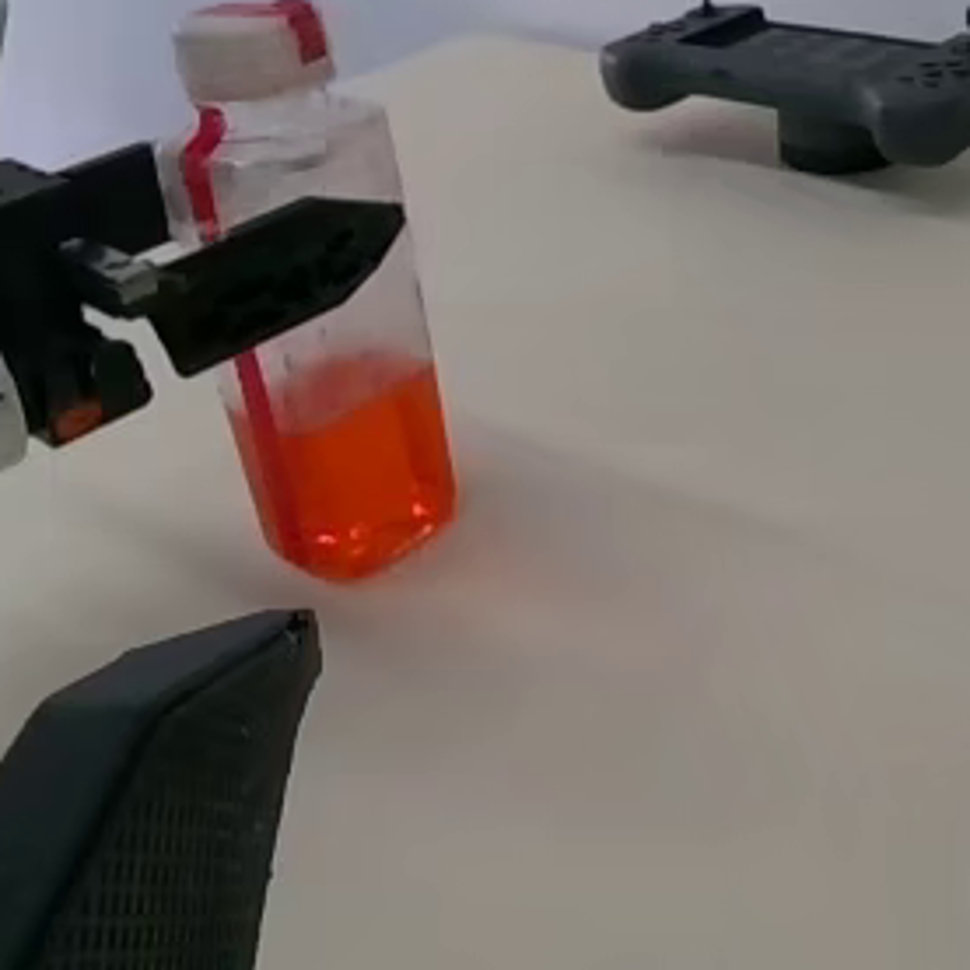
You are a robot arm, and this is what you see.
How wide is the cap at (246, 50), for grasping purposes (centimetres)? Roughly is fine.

Close to 2 centimetres.

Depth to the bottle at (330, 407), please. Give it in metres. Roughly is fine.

0.38 metres from the camera.

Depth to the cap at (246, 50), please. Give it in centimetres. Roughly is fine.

Depth: 33 centimetres.

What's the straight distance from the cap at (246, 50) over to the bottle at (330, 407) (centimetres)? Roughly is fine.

Looks like 10 centimetres.

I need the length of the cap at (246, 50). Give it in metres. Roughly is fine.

Estimated 0.04 metres.

